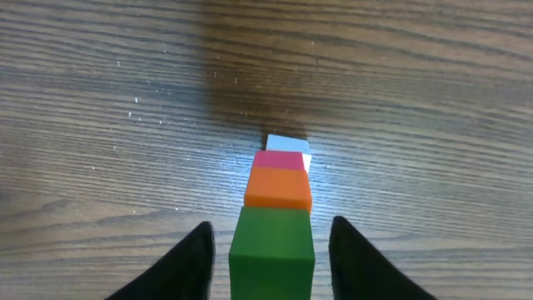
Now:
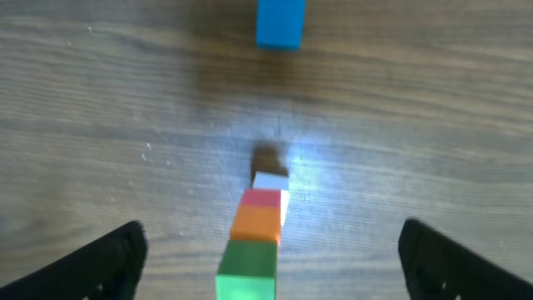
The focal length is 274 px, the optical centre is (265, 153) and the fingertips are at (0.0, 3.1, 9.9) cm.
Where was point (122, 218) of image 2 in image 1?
[104, 190]
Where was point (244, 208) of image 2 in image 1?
[259, 171]
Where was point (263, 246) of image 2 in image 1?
[290, 214]
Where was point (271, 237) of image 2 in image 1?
[300, 203]
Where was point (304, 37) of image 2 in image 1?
out of view
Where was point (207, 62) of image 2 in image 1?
out of view
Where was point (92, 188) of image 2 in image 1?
[67, 154]
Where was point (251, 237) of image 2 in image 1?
[274, 202]
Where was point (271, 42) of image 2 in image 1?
out of view
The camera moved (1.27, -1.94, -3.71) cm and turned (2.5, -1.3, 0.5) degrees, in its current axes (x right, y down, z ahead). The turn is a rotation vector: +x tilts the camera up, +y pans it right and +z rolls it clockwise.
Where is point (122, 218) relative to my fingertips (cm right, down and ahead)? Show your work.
Same point in image 1: (104, 190)
Lens distortion: small
With the camera's turn undone = (104, 190) rotated by (-2.5, 1.3, -0.5) degrees = (112, 203)
Disparity in y = 203 − 218 = -15 px
Pixels from centre = 203 − 153 = 50 px
Depth = (focal length × move down − pixels from centre × move ahead) ÷ disparity = (274 × (-1.94) − 50 × (-3.71)) ÷ (-15) = (-531.56 − (-185.5)) ÷ (-15) = -346.06 ÷ (-15) = 23.1 cm
Right of the camera = (x − centre x) × depth ÷ focal length = (122 − 265) × 23.1 ÷ 274 = -12.1 cm
Down from the camera = (y − centre y) × depth ÷ focal length = (218 − 153) × 23.1 ÷ 274 = 5.5 cm
Offset = (right, down, depth) − fingertips = (-12.1, 5.5, 23.1) − (0.0, 3.1, 9.9) = (-12.1, 2.4, 13.2) cm
Between the fingers? no
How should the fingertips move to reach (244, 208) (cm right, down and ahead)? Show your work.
Same point in image 1: (259, 171)
Lens distortion: small
With the camera's turn undone = (259, 171) rotated by (-2.5, 1.3, -0.5) degrees = (265, 183)
Disparity in y = 183 − 208 = -25 px
Pixels from centre = 183 − 153 = 30 px
Depth = (focal length × move down − pixels from centre × move ahead) ÷ disparity = (274 × (-1.94) − 30 × (-3.71)) ÷ (-25) = (-531.56 − (-111.3)) ÷ (-25) = -420.26 ÷ (-25) = 16.8 cm
Right of the camera = (x − centre x) × depth ÷ focal length = (244 − 265) × 16.8 ÷ 274 = -1.3 cm
Down from the camera = (y − centre y) × depth ÷ focal length = (208 − 153) × 16.8 ÷ 274 = 3.4 cm
Offset = (right, down, depth) − fingertips = (-1.3, 3.4, 16.8) − (0.0, 3.1, 9.9) = (-1.3, 0.3, 6.9) cm
Between the fingers? no
